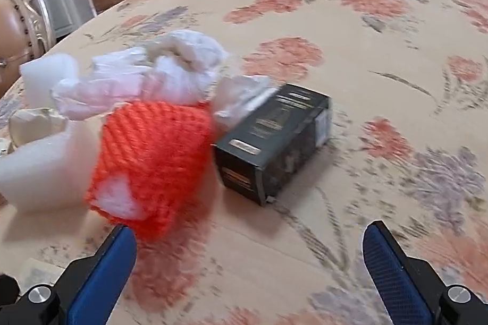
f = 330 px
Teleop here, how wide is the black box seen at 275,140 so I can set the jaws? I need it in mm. about 52 millimetres
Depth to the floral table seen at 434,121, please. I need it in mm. about 248 millimetres
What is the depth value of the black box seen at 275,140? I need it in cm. about 20.1 centimetres
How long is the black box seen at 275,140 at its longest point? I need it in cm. about 9.2 centimetres
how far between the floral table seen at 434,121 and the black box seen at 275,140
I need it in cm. about 15.0 centimetres
